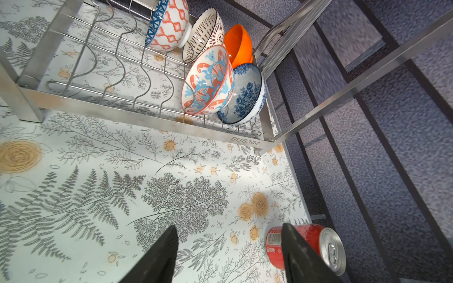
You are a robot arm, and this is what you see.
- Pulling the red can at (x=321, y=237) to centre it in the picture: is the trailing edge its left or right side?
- right
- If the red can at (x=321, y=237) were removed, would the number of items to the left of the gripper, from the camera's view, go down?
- no
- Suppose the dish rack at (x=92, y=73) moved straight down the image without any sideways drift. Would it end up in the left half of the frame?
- yes
